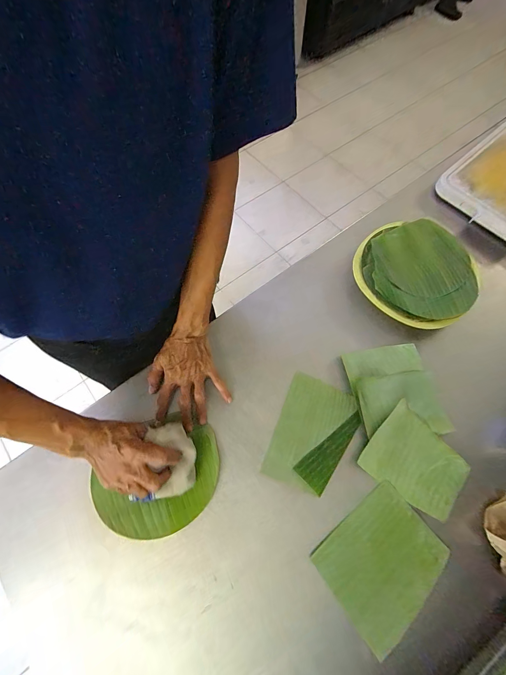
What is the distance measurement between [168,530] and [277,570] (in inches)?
6.72

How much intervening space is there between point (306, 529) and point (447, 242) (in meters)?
0.616

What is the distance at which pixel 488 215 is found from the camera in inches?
26.90

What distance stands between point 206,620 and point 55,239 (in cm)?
54.8

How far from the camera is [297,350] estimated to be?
1.842ft

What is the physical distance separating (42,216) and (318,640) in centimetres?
65.4

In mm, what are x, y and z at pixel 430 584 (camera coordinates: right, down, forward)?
(255, 356, 422)

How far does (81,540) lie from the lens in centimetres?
44.5

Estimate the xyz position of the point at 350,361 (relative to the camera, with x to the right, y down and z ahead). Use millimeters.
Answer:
(182, 45, 547)

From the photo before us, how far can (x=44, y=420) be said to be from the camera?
377 millimetres

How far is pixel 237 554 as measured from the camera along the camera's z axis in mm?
435

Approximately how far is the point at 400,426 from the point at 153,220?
0.509m

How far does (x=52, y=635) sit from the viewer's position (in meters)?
0.401

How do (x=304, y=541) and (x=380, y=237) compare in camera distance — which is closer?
(x=304, y=541)

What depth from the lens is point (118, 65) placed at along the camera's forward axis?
0.306 meters

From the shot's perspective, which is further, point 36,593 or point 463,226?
point 463,226

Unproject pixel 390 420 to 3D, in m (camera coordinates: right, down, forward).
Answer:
(0.239, 0.145, 0.508)

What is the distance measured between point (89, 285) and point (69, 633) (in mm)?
479

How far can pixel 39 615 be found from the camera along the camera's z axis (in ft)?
1.340

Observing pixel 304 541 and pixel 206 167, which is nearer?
pixel 206 167

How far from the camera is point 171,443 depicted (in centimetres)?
43.3

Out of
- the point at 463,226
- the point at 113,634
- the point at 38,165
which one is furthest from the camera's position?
the point at 463,226

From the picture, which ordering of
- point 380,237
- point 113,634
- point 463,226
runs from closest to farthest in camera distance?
point 113,634, point 380,237, point 463,226
